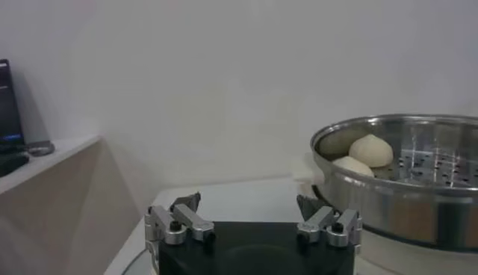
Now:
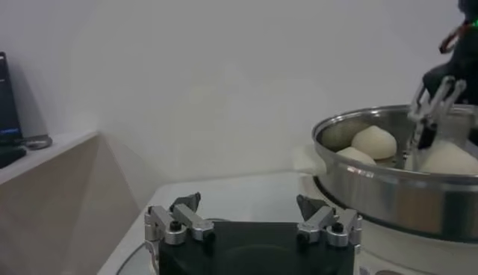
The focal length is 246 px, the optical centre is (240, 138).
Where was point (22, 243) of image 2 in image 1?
[22, 248]
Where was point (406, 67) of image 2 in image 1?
[403, 74]
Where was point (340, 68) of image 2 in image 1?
[338, 75]
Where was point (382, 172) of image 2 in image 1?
[377, 183]
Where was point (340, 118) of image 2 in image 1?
[337, 127]
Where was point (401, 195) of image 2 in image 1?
[396, 206]
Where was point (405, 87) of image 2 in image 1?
[403, 94]
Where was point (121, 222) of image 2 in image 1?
[121, 226]
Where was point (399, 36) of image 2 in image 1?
[396, 44]
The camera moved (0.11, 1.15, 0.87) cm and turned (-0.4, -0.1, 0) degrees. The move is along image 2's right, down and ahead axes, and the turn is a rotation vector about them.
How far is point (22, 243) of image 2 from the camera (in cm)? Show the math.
Same point in image 1: (22, 248)
Lens distortion: small
Without the rotation = (22, 248) rotated by (0.4, 0.1, 0) degrees = (23, 246)
Shift in y = 246 - 243 = 3 px, too small to triangulate
Depth by eye: about 92.3 cm
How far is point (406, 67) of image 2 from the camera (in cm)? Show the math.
Same point in image 1: (403, 74)
Lens distortion: small
Without the rotation = (403, 74) rotated by (0.4, 0.1, 0) degrees = (404, 72)
Shift in y = 72 - 67 = 5 px, too small to triangulate
Depth by eye: about 64.0 cm
